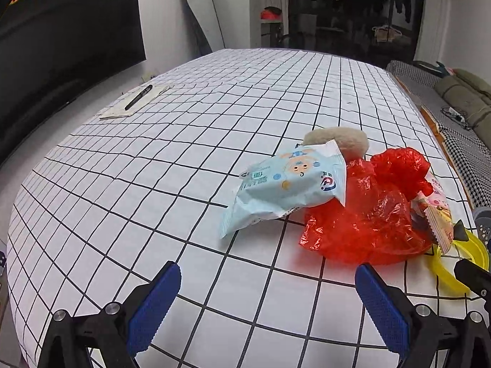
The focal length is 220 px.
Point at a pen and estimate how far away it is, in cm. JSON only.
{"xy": [144, 92], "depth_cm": 45.7}
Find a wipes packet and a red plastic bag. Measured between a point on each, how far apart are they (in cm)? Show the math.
Wipes packet: pixel (310, 175), depth ≈ 15.1 cm
Red plastic bag: pixel (371, 230), depth ≈ 13.3 cm
Offset across the image ≈ 5.4 cm
Depth offset = 15.1 − 13.3 = 1.8 cm
Straight-line distance = √(offset across the image² + depth offset²) = √(5.4² + 1.8²) = 5.7 cm
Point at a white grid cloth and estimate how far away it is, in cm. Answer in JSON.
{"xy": [267, 335], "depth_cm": 13.2}
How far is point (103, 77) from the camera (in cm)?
90.2
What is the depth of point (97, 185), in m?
0.232
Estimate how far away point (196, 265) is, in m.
0.167
